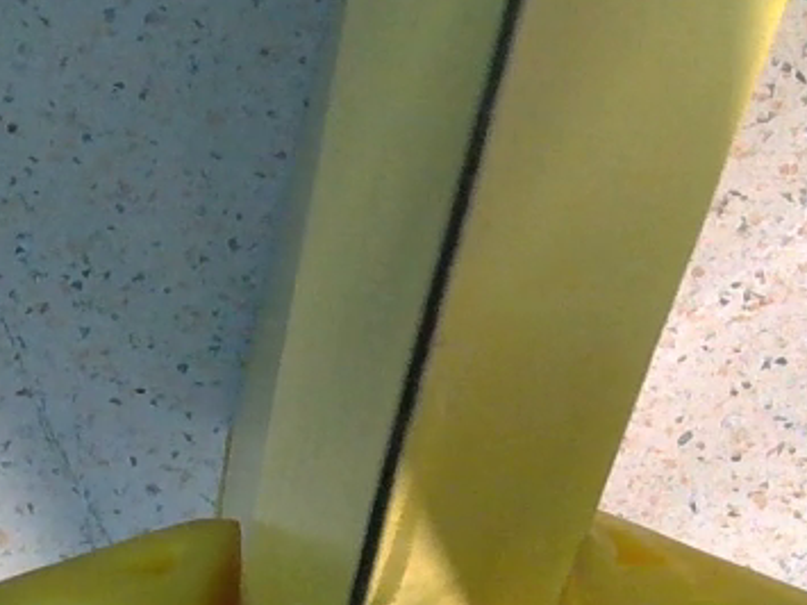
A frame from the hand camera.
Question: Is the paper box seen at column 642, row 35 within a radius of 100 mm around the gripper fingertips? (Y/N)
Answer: Y

